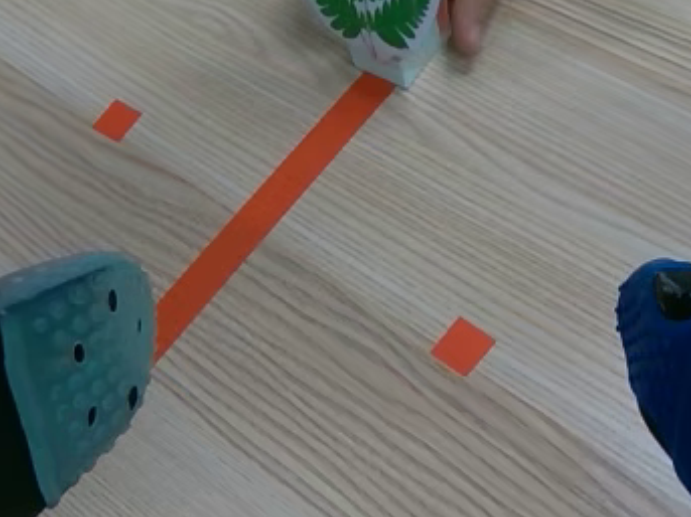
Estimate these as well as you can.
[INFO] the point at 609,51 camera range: 36.8 cm
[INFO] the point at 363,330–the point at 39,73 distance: 24.4 cm
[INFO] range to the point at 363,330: 33.5 cm
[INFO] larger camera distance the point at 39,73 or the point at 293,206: The point at 39,73
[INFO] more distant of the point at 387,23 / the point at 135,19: The point at 135,19
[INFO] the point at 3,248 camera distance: 40.1 cm
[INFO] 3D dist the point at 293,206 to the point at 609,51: 16.8 cm
